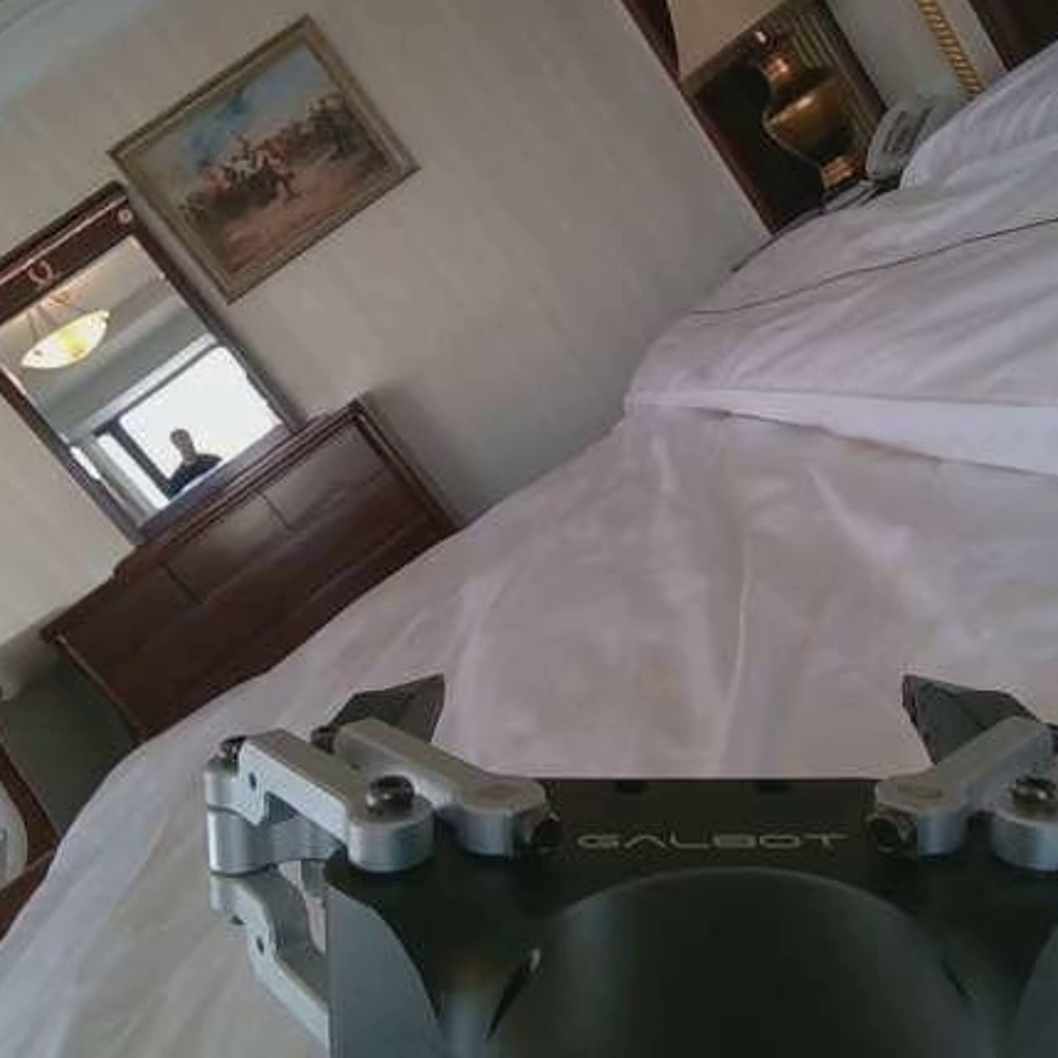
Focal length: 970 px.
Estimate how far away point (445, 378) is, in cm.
346.7
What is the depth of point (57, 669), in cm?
293.4
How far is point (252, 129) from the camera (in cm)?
323.6
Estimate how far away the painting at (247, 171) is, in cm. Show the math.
Actual size: about 78.1 cm
Edges: (171, 226), (359, 92)
Size in the image = sqrt((359 - 171)^2 + (226 - 92)^2) = 231 px
Depth = focal length * actual size / size in the image = 970 * 78.1 / 231 = 328.0 cm
